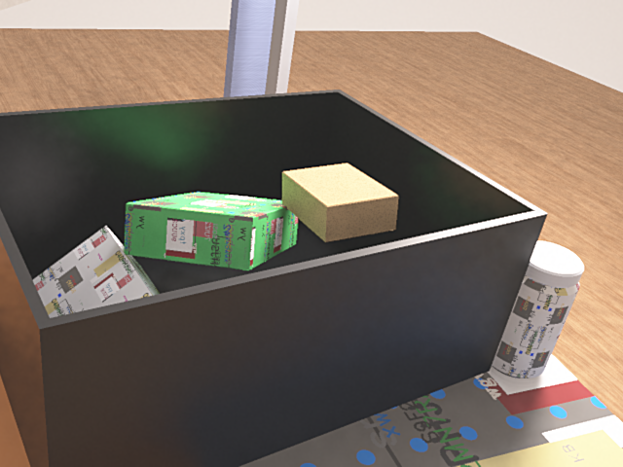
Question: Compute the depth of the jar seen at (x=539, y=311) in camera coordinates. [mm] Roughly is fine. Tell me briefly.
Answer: Somewhere near 590 mm.

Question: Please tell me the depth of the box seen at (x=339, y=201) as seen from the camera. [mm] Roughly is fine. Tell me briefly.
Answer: The box seen at (x=339, y=201) sits about 545 mm away.

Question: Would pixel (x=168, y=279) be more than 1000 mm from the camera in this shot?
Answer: No.

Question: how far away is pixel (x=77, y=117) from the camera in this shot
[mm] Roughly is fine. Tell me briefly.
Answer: About 602 mm.

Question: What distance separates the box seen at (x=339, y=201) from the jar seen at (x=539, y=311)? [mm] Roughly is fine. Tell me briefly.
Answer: Around 204 mm.

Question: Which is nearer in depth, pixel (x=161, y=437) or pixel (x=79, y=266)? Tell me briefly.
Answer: Pixel (x=161, y=437) is in front.

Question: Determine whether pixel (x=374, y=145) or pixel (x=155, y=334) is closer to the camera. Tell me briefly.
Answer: Looks like pixel (x=155, y=334).

